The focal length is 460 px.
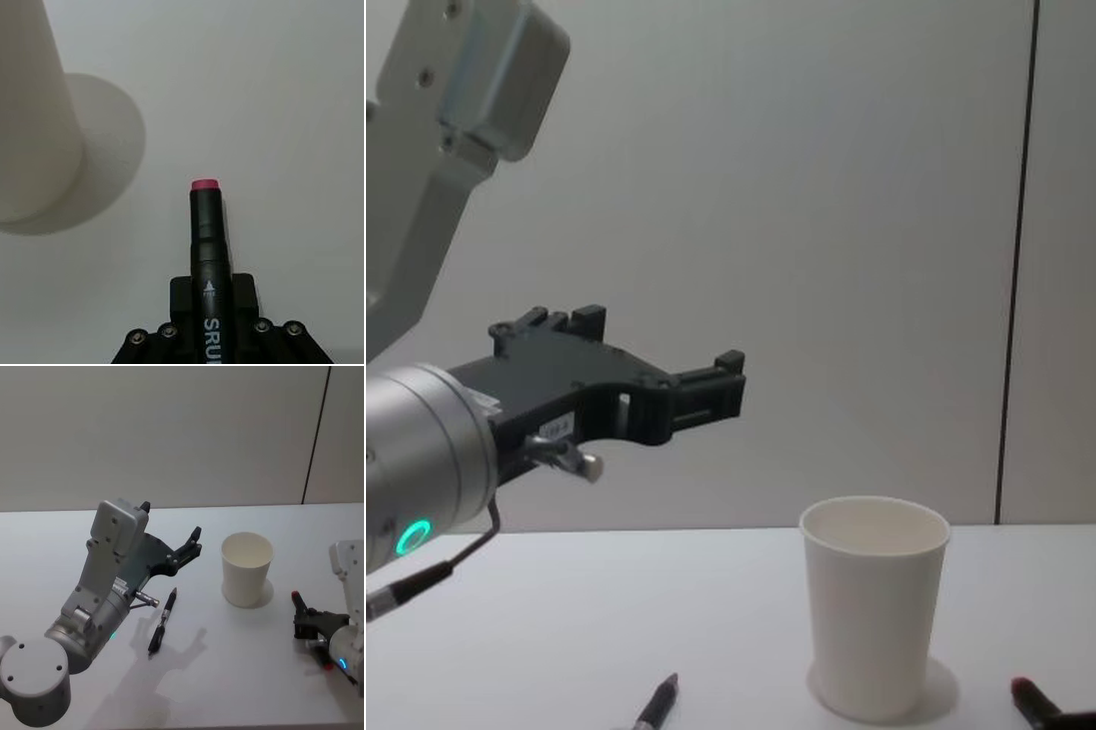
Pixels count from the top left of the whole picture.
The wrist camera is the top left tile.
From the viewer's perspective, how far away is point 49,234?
217 millimetres

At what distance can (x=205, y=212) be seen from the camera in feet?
0.58

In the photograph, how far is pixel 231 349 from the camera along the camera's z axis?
0.16 m

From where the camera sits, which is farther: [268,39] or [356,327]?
[268,39]

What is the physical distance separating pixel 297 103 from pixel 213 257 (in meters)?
0.11

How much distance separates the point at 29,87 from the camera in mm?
152

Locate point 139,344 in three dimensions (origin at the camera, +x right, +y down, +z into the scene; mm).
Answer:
(-13, 51, 146)

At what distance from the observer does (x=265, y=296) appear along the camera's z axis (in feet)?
0.63

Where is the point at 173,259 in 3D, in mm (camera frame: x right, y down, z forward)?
(-3, 34, 205)

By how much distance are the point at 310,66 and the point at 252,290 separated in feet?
0.46

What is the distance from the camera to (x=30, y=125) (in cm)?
16.7

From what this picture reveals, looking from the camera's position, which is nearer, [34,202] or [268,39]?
[34,202]

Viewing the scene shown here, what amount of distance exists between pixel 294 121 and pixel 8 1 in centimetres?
15.1

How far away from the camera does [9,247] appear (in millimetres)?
216

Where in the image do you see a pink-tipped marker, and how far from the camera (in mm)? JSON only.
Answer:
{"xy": [206, 237], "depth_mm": 172}

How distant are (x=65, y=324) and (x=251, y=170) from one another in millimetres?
108

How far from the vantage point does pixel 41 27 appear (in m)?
0.15

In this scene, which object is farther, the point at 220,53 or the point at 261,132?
the point at 220,53
